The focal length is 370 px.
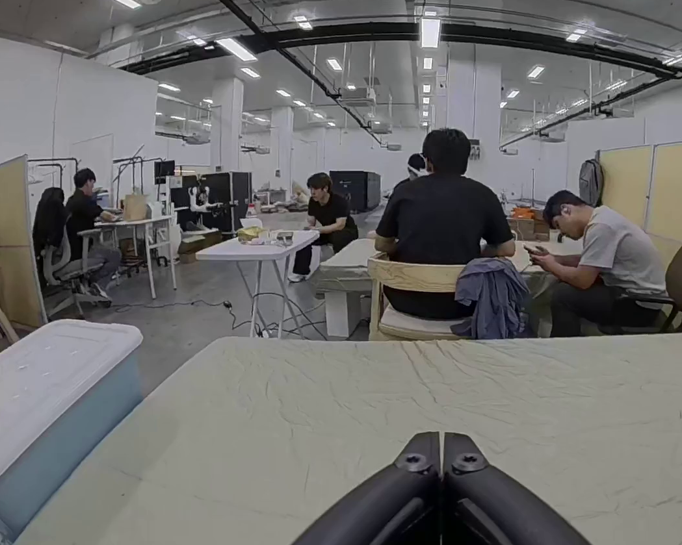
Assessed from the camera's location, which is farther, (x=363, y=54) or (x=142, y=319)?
(x=363, y=54)

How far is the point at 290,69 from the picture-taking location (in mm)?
7475

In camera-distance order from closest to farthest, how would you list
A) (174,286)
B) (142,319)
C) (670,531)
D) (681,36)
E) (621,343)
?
(670,531), (621,343), (142,319), (174,286), (681,36)

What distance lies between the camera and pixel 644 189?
1990 mm

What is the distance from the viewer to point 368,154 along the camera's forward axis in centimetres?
787.2

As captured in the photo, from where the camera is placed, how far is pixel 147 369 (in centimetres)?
208.5

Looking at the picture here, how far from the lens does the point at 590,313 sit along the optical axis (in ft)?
4.48

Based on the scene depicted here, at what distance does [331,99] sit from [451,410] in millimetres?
8119

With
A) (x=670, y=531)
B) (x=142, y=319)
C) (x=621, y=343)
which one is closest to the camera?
(x=670, y=531)

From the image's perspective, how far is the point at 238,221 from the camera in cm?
691.7

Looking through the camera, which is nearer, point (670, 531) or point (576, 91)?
point (670, 531)

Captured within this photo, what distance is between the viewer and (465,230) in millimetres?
1337

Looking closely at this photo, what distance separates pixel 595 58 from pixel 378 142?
475.2cm

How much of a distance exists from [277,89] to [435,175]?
7.69m

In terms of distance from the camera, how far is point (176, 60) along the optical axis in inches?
244.84

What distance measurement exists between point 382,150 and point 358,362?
24.255 ft

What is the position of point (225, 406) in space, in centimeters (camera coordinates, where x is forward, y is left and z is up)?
(84.3, 28.9, -31.4)

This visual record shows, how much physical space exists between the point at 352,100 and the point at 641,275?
7582 mm

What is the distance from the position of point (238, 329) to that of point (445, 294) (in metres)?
1.80

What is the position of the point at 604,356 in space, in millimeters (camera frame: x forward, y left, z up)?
(886, -773, -263)

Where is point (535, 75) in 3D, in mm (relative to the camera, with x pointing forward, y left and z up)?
(6469, -3938, 4383)

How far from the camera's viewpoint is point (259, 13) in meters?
5.87
